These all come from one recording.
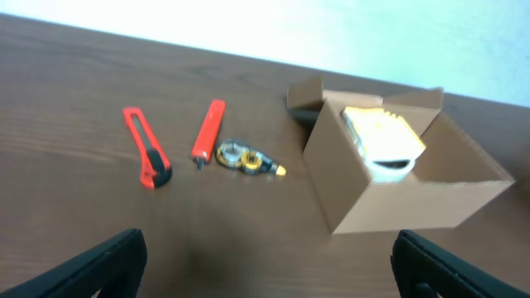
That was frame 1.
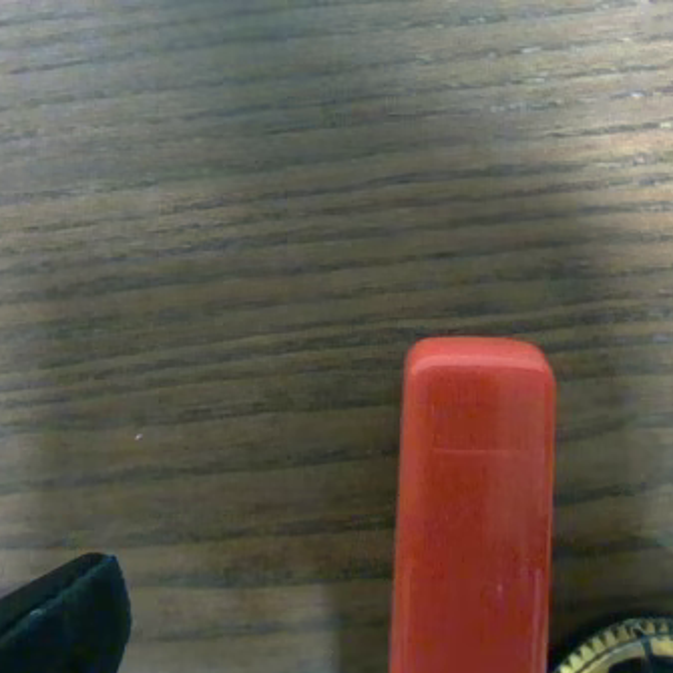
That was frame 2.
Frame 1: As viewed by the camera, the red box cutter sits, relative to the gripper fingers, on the left.
